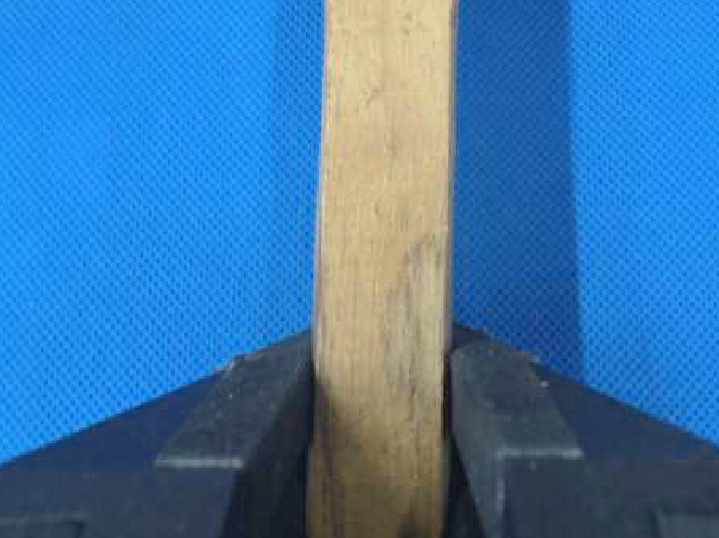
I need the actual distance from pixel (x=615, y=154) to the point seen at (x=384, y=219), not the on-screen one. Tell me briefly.
Answer: Roughly 5.3 cm.
Identify the one closer to the camera: pixel (x=392, y=440) or pixel (x=537, y=251). Tell me briefly.
Answer: It's pixel (x=392, y=440).
quick q: pixel (x=275, y=318) farther from cam than pixel (x=421, y=149)? Yes or no?
Answer: yes
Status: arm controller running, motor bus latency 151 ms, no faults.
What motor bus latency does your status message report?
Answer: 151 ms
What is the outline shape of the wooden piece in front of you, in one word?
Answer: Rectangular
What's the camera depth reading for pixel (x=615, y=154)? Tell me briefly.
Answer: 16.4 cm from the camera.
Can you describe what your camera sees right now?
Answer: A long, light brown wooden piece runs from the top of the view down to the bottom, between two dark gripper fingers. It has a darker greyish stain on its right side. Behind it is a bright blue surface with a fine dotted texture, with a darker blue band to the right of the wood.
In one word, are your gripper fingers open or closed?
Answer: Closed
